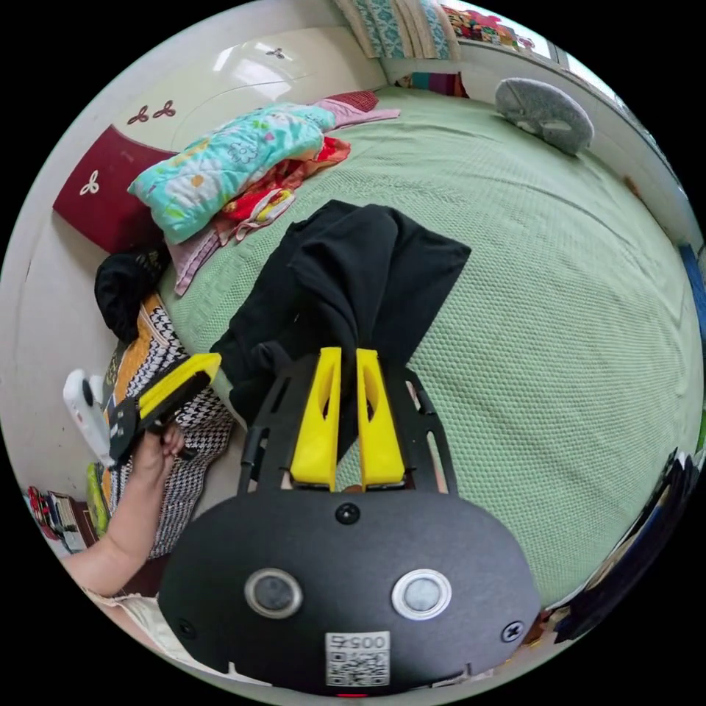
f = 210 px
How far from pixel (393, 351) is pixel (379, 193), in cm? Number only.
26.9
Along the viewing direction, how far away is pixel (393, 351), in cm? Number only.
21.5
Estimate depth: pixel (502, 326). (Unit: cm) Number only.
18.8
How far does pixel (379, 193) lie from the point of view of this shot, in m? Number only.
0.272
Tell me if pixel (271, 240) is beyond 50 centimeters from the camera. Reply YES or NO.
NO.
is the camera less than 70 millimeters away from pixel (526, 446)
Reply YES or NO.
NO.
